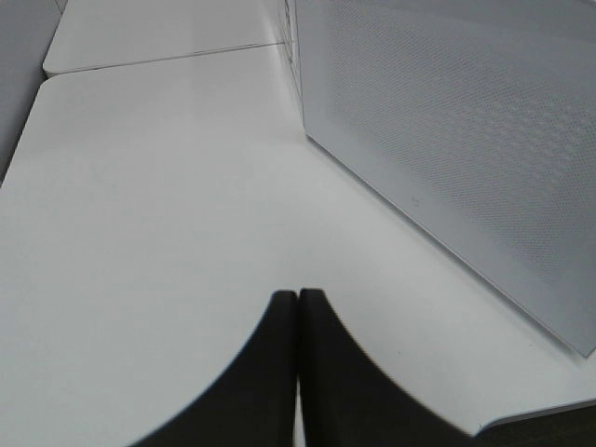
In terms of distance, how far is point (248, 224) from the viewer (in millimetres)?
473

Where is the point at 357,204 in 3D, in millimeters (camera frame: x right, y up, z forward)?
(63, -1, 478)

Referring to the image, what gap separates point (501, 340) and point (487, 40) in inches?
9.09

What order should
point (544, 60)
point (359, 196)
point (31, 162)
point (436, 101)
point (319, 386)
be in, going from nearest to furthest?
point (319, 386) → point (544, 60) → point (436, 101) → point (359, 196) → point (31, 162)

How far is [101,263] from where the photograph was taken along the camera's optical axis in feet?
1.50

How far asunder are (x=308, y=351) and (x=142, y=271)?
38.8cm

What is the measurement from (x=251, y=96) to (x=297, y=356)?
0.56 metres

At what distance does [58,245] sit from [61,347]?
121 millimetres

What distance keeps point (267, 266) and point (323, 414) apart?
372 mm

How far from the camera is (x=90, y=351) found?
395mm

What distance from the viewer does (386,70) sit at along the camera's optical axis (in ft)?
1.22

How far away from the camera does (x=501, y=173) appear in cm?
32.2

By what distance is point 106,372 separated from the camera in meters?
0.38

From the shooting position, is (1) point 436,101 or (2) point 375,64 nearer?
(1) point 436,101

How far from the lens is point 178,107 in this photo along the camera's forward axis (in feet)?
2.05

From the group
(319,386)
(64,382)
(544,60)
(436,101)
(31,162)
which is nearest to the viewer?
(319,386)

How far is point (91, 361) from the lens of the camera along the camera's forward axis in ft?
1.27

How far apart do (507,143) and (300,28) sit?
237 mm

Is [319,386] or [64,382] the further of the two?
[64,382]

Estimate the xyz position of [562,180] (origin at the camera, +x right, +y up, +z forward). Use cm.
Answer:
(16.3, 1.4, 28.4)

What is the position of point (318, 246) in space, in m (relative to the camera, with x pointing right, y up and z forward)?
(0.022, -0.042, 0.447)

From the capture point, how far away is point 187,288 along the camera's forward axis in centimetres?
42.8

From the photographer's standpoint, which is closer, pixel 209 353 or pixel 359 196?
pixel 209 353
